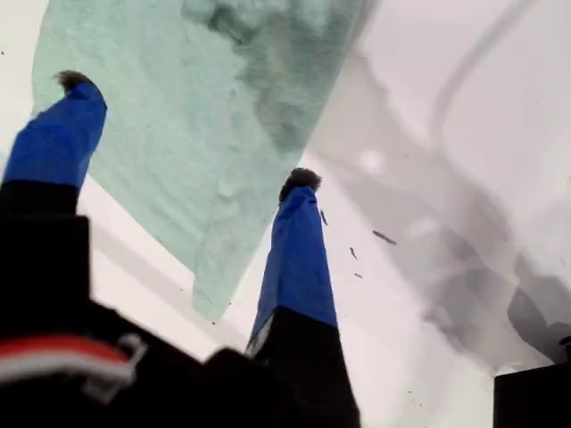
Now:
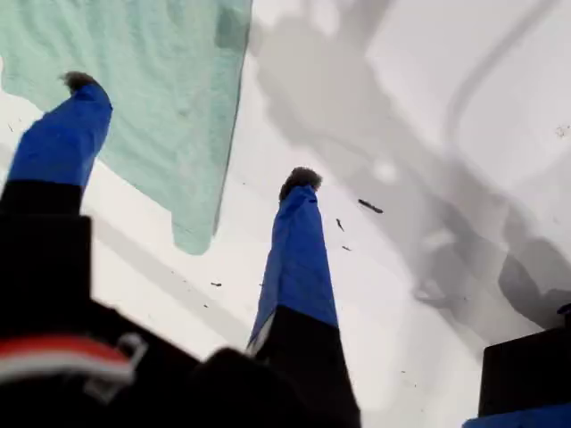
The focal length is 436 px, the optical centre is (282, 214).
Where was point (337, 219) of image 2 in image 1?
[351, 248]
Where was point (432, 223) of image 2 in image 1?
[444, 255]
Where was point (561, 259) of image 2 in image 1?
[568, 294]
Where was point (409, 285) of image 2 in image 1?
[418, 311]
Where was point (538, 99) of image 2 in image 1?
[553, 149]
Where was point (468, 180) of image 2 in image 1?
[482, 218]
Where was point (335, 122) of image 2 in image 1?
[353, 157]
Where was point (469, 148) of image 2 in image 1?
[484, 189]
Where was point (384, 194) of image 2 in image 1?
[398, 226]
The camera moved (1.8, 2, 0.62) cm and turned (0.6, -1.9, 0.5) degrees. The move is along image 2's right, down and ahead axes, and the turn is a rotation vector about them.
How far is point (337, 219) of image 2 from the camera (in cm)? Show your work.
In image 1: (351, 248)
Lens distortion: small
Corrected for the turn = (351, 248) rotated by (-0.6, 1.9, -0.5) degrees = (366, 252)
Disparity in y = 252 - 219 = 33 px
Pixels from centre = 252 - 214 = 38 px
Depth = (focal length * move down - pixels from centre * move ahead) / disparity = (436 * 2 - 38 * 0.62) / 33 = (872 - 23.56) / 33 = 848.44 / 33 = 25.7 cm
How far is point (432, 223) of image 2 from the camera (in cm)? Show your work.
In image 1: (444, 255)
Lens distortion: small
Corrected for the turn = (444, 255) rotated by (-0.6, 1.9, -0.5) degrees = (461, 259)
Disparity in y = 259 - 223 = 36 px
Pixels from centre = 259 - 214 = 45 px
Depth = (focal length * move down - pixels from centre * move ahead) / disparity = (436 * 2 - 45 * 0.62) / 36 = (872 - 27.9) / 36 = 844.1 / 36 = 23.4 cm
